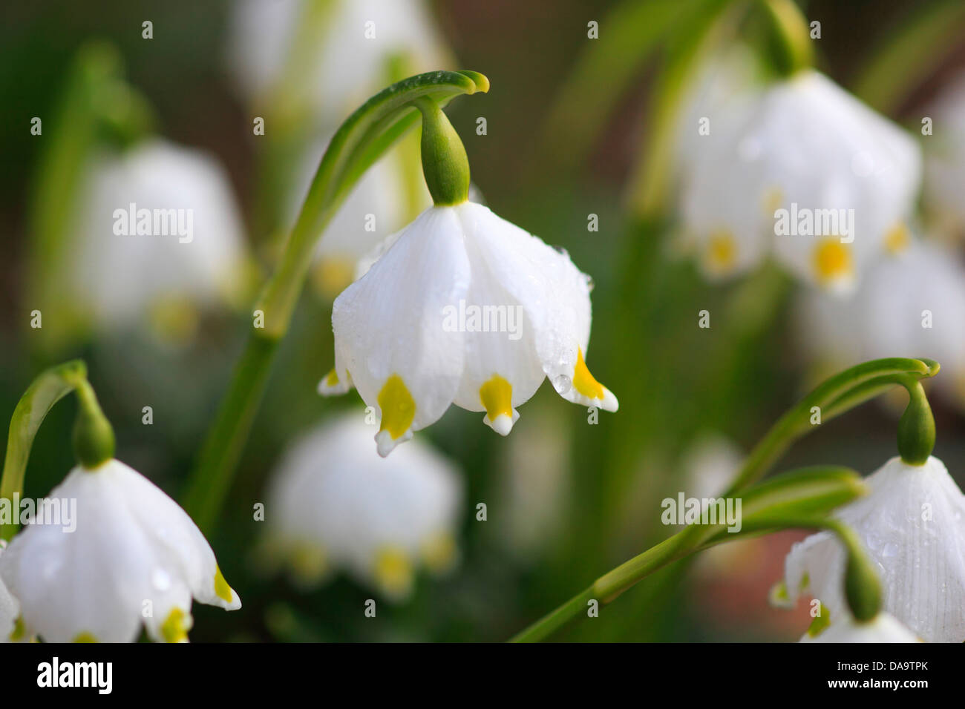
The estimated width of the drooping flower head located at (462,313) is 0.025 metres.
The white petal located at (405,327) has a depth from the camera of 0.139 metres.
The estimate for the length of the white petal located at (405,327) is 0.021 metres.
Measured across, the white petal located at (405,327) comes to 0.011 metres.
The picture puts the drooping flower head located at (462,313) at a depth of 0.139 metres.
